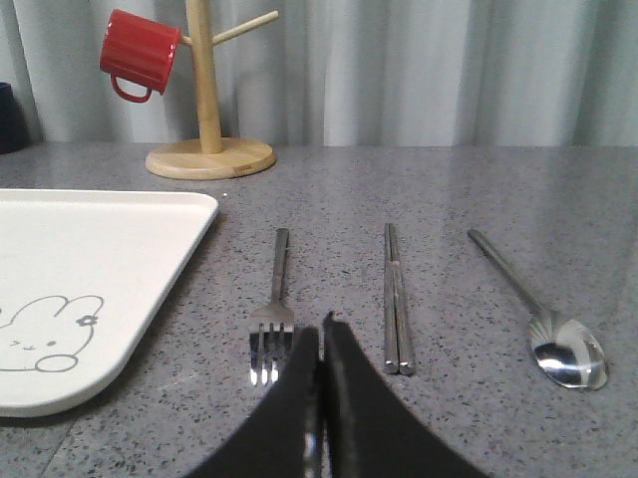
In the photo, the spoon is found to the right of the gripper.
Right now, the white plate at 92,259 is 29.2 centimetres from the gripper tips.
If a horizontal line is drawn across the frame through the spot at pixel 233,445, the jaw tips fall above it.
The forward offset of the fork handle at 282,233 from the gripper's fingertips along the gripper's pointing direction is 27.3 centimetres.
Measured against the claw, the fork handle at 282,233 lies left.
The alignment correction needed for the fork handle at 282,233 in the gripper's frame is 3.2 centimetres left and 7.3 centimetres down.
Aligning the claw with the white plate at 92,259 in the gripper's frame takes 16.6 centimetres left and 7.6 centimetres down.
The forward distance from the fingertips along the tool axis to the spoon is 11.6 centimetres.
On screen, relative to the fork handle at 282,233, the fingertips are lower.
